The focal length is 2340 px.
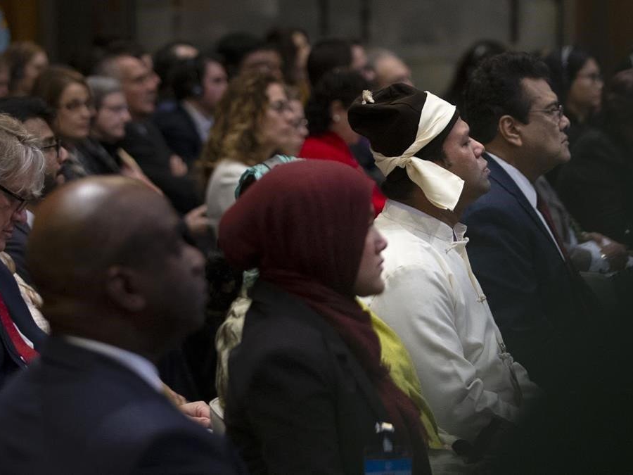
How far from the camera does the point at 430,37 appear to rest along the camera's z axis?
2212cm

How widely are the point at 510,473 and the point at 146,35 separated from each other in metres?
18.3

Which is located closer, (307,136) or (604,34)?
(604,34)

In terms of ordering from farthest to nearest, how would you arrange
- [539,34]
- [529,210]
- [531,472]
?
[539,34], [529,210], [531,472]

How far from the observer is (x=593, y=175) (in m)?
7.20

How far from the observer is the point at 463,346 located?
5860 mm

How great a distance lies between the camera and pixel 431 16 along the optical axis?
22053mm

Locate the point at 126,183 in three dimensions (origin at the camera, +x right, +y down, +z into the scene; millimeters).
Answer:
(-272, -78, 3360)

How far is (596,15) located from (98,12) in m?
11.1

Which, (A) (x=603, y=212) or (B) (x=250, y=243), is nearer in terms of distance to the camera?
(B) (x=250, y=243)

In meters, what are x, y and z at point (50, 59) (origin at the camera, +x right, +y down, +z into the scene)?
(-2.26, -1.51, 19.87)

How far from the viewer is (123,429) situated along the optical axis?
3.11m

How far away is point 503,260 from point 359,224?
2.10m

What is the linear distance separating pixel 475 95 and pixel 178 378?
1732 mm

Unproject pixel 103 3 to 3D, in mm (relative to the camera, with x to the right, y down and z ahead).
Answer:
(-1887, -2078, 20738)

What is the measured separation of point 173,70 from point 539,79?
7830 mm

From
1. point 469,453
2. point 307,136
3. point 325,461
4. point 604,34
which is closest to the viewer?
point 325,461

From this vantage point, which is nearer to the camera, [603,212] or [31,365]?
[31,365]

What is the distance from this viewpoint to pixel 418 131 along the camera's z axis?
5.96 metres

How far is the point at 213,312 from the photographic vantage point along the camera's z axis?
580 cm

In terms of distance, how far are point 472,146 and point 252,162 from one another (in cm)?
435

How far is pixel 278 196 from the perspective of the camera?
4360 mm

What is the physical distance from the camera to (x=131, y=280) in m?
3.28
